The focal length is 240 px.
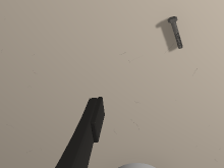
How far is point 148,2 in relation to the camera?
245mm

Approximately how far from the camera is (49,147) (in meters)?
0.393

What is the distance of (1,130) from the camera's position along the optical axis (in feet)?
1.262

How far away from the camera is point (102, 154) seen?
38.9 cm

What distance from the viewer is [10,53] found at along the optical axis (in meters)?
0.308

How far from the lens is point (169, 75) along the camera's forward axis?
29.4cm
